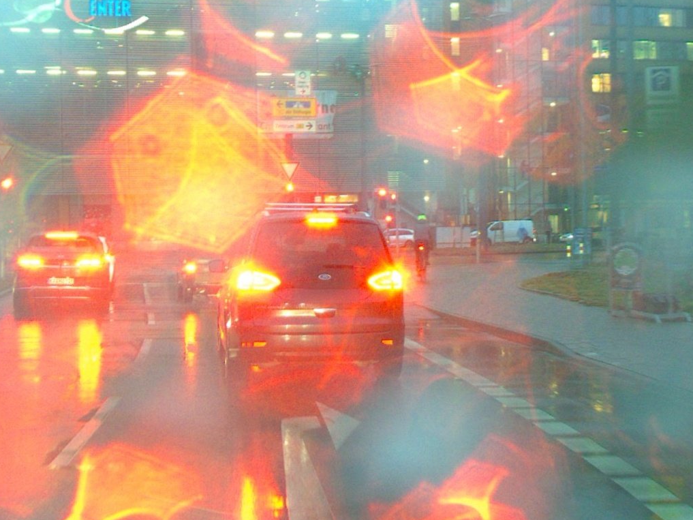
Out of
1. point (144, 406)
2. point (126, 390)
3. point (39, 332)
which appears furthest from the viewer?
point (39, 332)

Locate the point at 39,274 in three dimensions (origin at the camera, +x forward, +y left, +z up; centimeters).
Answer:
(2240, 618, -28)

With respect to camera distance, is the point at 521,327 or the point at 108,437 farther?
the point at 521,327

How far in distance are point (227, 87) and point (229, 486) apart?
30.9 m

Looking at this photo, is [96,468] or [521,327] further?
[521,327]

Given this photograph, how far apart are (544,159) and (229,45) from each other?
80.3 ft

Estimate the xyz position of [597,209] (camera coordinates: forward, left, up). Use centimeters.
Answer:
(1710, -394, 75)

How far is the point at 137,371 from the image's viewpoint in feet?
34.3

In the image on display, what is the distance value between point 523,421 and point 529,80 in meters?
8.82

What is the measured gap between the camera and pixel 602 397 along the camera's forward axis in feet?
55.9

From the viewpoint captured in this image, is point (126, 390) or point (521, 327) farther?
point (521, 327)

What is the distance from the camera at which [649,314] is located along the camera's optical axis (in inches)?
668

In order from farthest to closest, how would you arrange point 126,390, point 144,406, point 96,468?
1. point 126,390
2. point 144,406
3. point 96,468

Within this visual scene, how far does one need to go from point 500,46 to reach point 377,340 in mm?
7701

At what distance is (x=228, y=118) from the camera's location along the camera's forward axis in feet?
132

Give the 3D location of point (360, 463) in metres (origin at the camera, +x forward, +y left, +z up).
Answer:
(10.45, -0.13, -1.83)

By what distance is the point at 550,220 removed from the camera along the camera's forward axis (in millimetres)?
17143

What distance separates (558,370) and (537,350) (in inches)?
17.5

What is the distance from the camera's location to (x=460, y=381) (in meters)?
10.6

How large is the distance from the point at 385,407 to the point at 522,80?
7937 millimetres

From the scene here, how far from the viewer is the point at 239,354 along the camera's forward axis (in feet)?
34.4

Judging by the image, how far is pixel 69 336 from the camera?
2241cm

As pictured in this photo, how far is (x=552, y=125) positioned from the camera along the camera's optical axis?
56.5ft
